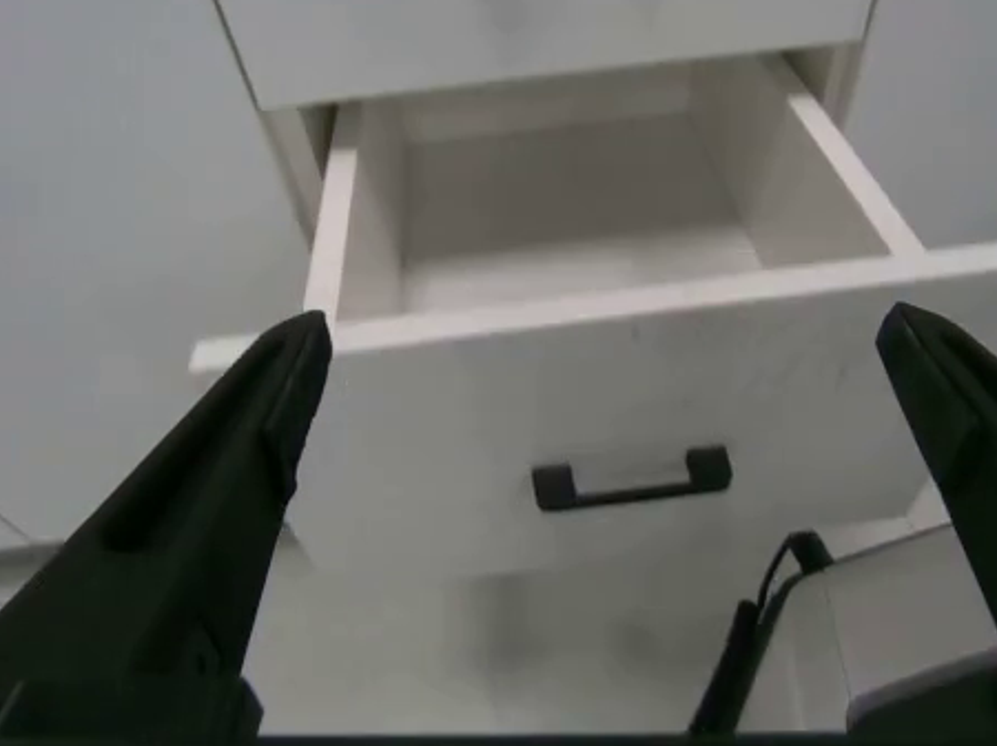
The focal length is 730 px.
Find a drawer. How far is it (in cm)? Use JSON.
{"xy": [346, 34], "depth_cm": 40.6}
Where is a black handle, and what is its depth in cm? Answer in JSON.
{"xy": [705, 459], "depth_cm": 37.9}
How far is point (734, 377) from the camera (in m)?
0.344
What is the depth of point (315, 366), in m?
0.121
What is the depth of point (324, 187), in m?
0.485
